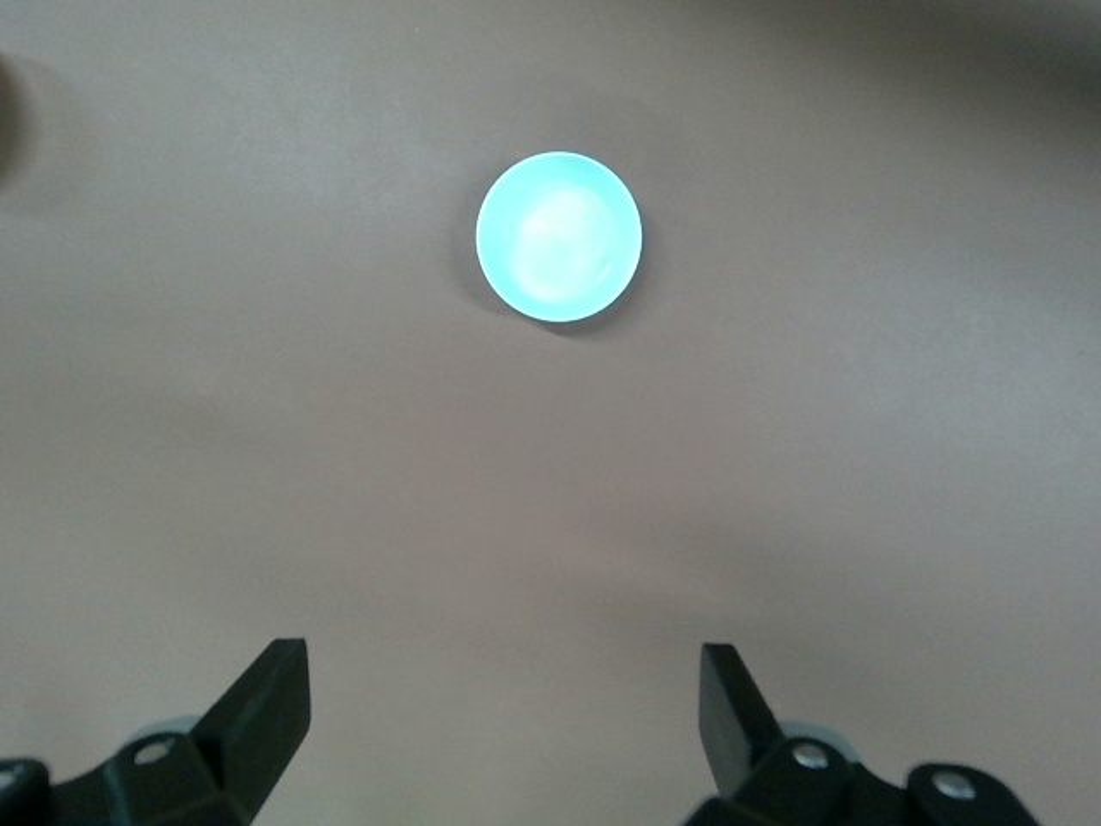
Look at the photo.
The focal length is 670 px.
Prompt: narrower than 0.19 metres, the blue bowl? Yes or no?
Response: yes

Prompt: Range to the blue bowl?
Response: 0.517 metres

